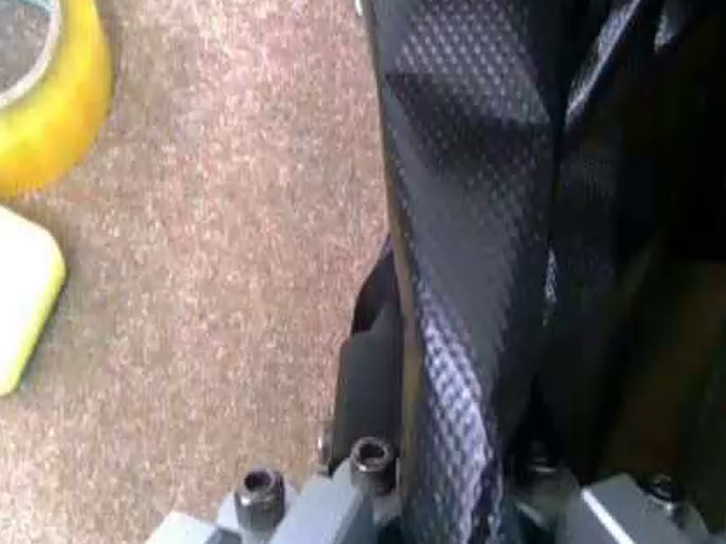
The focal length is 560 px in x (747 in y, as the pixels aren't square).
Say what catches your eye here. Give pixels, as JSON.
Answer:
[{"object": "garbage bag", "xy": [469, 423]}]

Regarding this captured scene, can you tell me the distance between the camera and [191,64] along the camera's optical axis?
1.231ft

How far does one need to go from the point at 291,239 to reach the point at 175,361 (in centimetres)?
9.2

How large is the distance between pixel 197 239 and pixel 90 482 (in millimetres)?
123

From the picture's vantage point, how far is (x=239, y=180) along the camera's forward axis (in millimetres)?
367

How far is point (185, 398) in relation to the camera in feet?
1.09

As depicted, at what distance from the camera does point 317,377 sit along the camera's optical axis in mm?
348

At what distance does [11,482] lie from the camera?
0.30 m

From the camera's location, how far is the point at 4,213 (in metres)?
0.31

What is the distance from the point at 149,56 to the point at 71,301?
0.422ft

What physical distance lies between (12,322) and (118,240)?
0.07 metres

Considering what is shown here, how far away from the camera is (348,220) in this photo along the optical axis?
373 millimetres

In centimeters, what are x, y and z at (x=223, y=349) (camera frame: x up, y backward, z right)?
(-3.6, -34.3, -8.4)

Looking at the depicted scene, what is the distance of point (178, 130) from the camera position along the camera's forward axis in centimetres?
36.6

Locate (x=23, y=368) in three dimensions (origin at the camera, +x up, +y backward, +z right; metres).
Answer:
(-0.040, -0.310, -0.187)
